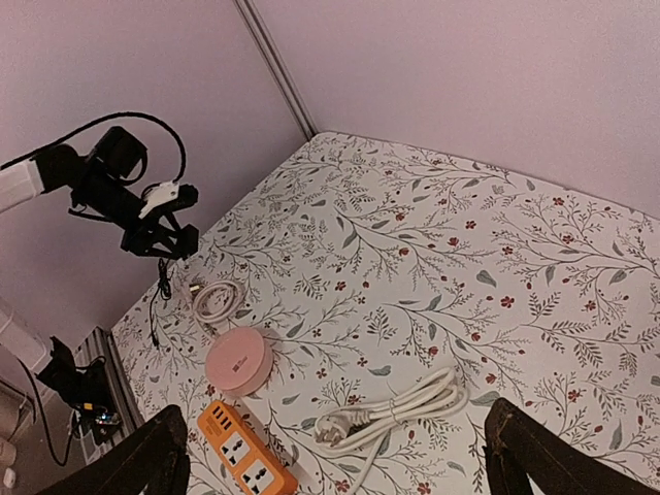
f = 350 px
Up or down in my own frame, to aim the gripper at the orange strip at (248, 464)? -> Shift down.
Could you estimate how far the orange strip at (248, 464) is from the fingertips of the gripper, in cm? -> Something like 33.2 cm.
